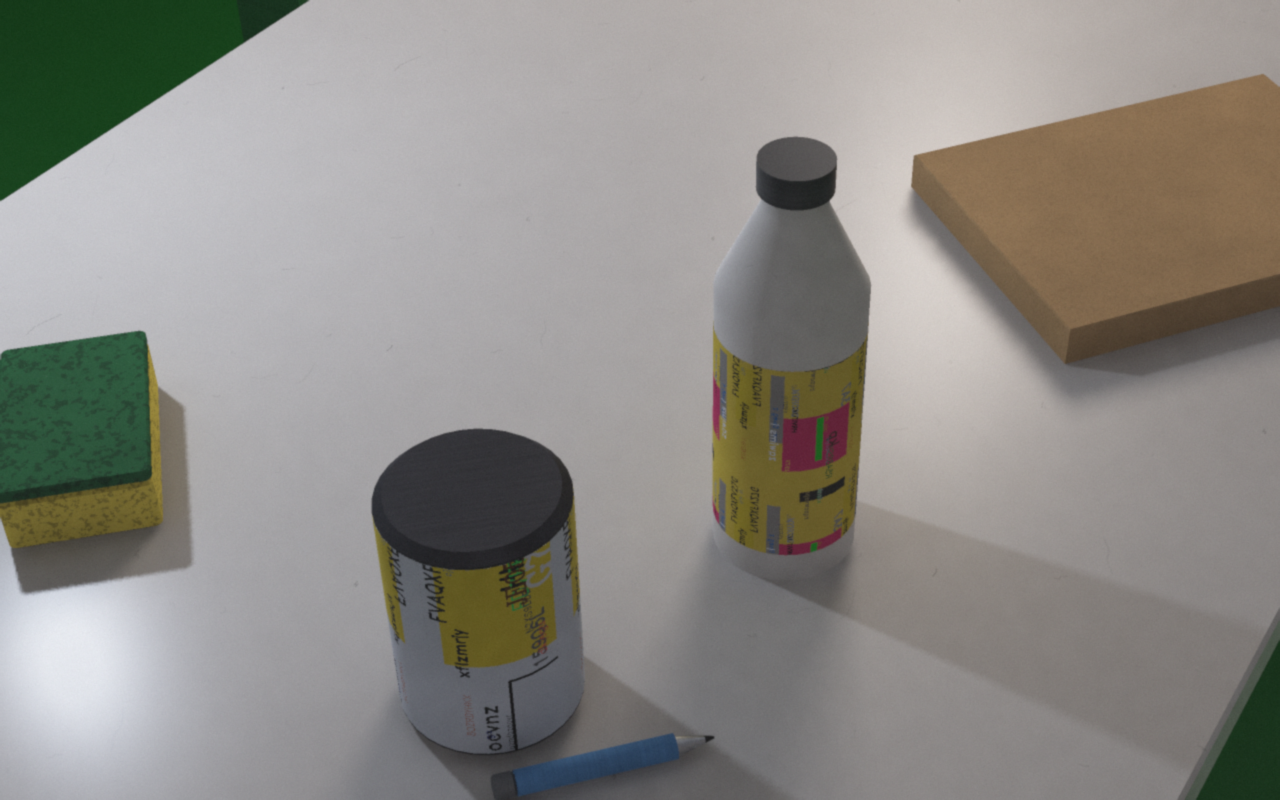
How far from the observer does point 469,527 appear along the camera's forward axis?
0.69 metres

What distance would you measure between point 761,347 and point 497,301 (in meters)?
0.26

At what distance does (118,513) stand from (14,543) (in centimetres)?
4.7

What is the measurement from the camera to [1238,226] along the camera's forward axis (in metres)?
0.97

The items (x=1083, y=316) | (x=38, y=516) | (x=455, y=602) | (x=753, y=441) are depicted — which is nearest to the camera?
(x=455, y=602)

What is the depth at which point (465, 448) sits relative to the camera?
72.2 cm

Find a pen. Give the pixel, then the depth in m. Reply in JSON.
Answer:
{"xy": [593, 765], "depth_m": 0.734}

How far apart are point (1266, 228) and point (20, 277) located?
2.079 feet

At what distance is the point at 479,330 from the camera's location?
0.95 metres

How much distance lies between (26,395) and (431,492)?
0.863ft

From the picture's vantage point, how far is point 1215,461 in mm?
870

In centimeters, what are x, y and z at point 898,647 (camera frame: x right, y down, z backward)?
(10.5, 10.1, -78.9)

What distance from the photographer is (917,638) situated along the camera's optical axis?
0.79 m

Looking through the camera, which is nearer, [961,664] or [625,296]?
[961,664]

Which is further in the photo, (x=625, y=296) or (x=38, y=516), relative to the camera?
(x=625, y=296)

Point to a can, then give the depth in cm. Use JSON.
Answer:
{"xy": [481, 589], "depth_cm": 68.7}

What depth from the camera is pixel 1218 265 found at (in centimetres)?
94.6

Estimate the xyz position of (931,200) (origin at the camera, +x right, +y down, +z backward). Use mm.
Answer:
(154, -105, -1020)

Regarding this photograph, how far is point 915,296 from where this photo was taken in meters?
0.97
